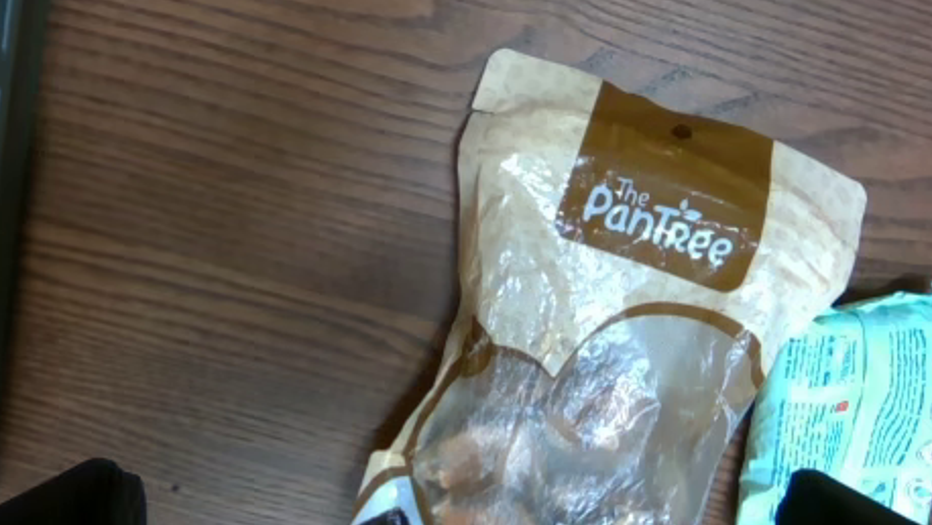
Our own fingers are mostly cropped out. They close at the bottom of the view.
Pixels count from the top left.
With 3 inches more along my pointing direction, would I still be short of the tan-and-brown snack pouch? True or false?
True.

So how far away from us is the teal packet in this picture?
~10.0 inches.

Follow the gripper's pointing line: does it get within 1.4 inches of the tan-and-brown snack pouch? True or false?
False.

